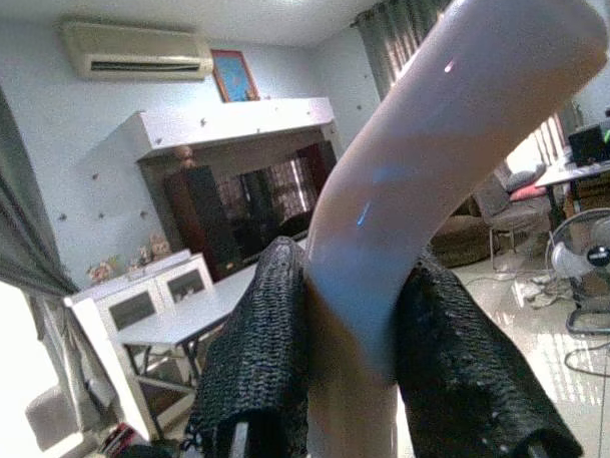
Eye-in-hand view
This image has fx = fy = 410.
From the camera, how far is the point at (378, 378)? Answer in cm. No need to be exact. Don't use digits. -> Eight centimetres.
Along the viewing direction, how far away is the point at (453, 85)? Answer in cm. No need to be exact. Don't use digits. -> Six centimetres.
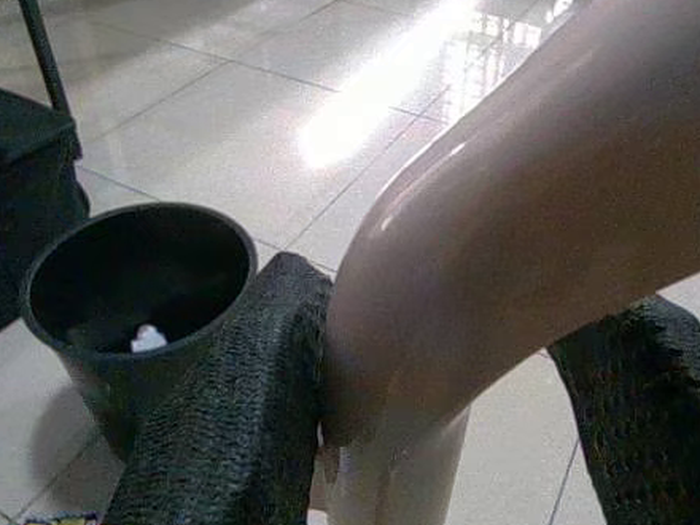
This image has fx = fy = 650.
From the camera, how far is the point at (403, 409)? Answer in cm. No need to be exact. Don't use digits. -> Eight centimetres.
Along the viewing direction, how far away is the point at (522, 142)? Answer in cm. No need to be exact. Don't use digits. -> Six centimetres.
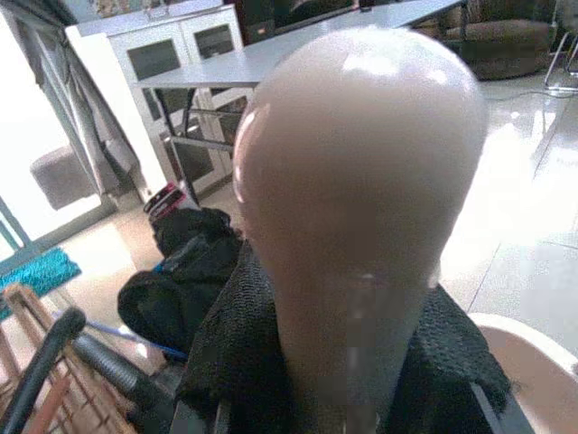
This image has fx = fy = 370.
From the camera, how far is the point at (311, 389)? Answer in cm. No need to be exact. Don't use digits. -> Six centimetres.
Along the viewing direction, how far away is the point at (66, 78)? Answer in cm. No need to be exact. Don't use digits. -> One hundred fifty-two centimetres.
